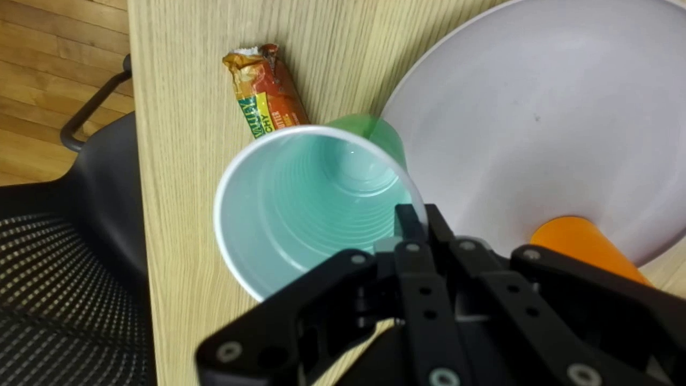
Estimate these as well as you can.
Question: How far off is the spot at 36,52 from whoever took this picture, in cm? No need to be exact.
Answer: About 110 centimeters from the camera.

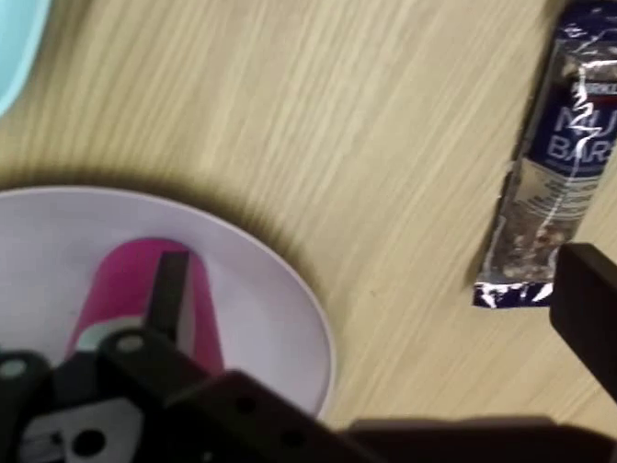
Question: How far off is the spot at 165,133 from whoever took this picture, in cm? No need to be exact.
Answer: About 29 centimeters from the camera.

